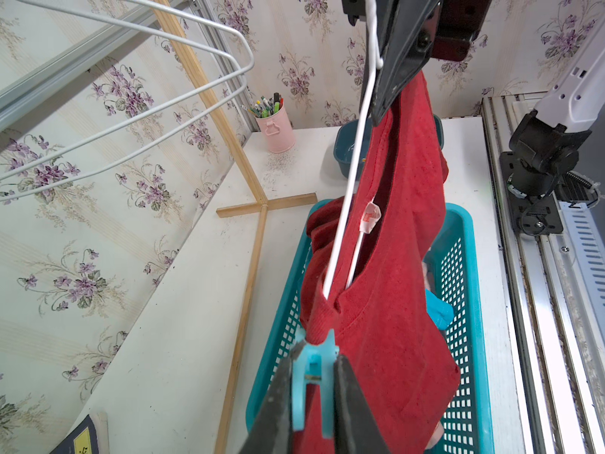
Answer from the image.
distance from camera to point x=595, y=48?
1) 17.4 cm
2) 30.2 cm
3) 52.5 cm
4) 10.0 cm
2)
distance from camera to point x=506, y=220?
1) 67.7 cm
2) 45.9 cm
2)
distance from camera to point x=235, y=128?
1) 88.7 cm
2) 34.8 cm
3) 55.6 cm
1)
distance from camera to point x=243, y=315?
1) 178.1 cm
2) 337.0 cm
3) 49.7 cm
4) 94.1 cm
3)
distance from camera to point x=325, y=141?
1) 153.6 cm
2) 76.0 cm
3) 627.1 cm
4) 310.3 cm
2)
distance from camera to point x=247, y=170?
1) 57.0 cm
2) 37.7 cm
1)
